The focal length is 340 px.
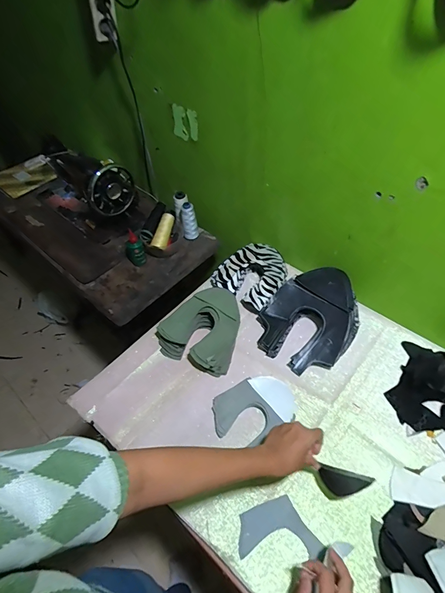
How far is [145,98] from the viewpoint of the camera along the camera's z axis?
960mm

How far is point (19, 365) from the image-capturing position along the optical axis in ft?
5.576

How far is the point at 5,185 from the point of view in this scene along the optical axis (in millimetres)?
1314

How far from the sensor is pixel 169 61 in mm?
884

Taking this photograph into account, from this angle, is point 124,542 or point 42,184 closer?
point 124,542

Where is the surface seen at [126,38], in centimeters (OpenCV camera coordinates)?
(-24.1, -64.3, 85.0)

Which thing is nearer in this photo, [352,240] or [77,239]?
[352,240]

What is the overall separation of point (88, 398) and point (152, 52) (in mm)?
856

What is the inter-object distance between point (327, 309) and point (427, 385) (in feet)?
0.782

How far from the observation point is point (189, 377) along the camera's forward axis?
2.427 feet

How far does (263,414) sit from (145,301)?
43.9 centimetres

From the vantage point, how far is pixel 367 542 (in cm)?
54.2

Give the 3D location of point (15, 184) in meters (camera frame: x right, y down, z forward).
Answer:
(-0.787, -0.425, 1.295)

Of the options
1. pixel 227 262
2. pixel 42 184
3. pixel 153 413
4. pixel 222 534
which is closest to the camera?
pixel 222 534

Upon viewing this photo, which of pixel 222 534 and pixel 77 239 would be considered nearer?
pixel 222 534

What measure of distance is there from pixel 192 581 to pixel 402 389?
965 mm

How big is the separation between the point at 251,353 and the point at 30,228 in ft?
2.805

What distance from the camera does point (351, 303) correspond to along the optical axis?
2.438 ft

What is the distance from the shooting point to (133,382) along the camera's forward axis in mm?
736

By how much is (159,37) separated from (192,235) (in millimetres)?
494

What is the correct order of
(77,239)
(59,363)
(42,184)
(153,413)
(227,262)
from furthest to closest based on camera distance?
(59,363), (42,184), (77,239), (227,262), (153,413)

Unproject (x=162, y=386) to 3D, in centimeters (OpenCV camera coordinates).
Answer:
(-12.9, 19.4, 73.5)

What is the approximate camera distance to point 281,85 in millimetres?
676
